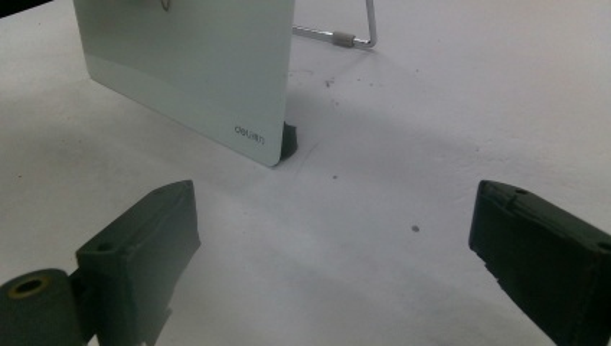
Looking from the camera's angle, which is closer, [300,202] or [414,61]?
[300,202]

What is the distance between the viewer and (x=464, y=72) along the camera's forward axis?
0.701 ft

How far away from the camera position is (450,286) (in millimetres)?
117

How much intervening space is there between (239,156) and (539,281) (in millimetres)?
144

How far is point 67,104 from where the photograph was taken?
239mm

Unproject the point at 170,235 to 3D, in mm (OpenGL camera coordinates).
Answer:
(-31, -15, -72)

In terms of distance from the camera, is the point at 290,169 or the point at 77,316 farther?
the point at 290,169

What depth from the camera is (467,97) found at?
0.641 feet

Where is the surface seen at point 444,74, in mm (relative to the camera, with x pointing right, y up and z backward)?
(96, 68, -216)

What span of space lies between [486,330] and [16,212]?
22.6 centimetres

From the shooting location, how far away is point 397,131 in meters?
0.180

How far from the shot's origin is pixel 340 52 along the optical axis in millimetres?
252

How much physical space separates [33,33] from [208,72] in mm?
334

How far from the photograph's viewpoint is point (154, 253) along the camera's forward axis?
6.6 cm

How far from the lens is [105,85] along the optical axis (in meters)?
0.251

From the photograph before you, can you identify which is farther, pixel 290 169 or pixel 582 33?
pixel 582 33

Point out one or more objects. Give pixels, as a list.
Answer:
- wire stand leg (343, 39)

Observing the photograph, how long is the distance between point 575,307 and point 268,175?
0.424 ft
